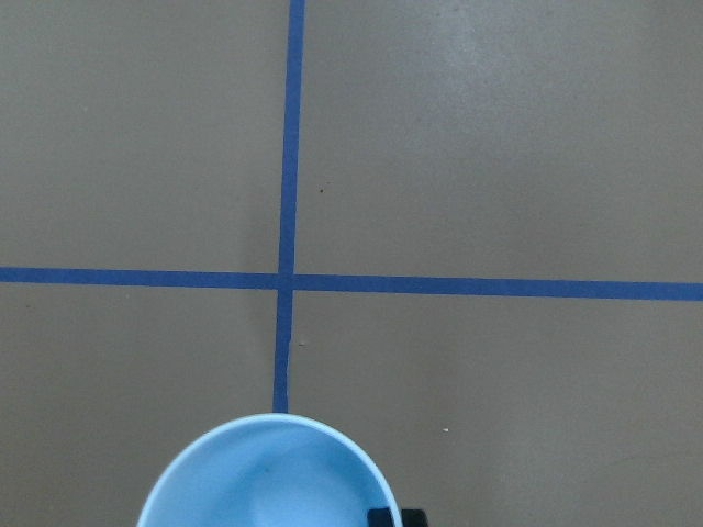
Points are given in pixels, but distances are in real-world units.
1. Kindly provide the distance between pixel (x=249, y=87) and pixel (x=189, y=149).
About 56 mm.
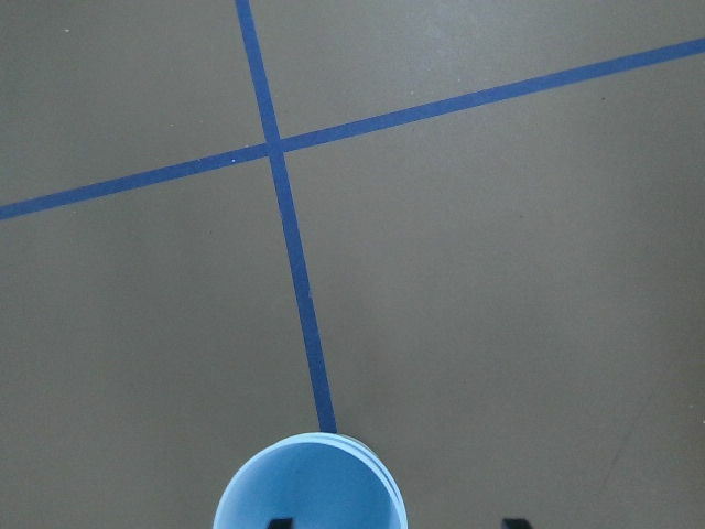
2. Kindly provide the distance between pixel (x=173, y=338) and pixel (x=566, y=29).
About 331 mm.
